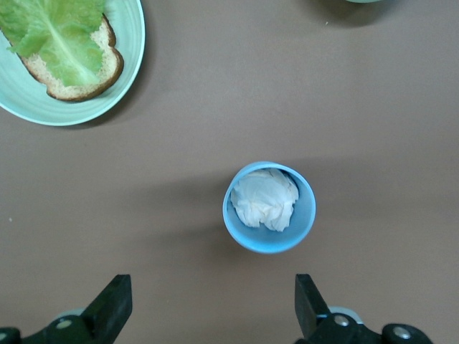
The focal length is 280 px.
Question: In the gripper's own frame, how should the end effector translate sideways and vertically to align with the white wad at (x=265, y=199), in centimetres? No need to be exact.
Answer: 4cm right, 3cm up

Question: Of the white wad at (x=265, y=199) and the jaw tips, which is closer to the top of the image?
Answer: the white wad at (x=265, y=199)

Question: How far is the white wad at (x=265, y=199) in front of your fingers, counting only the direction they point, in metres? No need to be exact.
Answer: 0.12m

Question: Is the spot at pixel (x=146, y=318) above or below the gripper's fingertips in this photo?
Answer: below

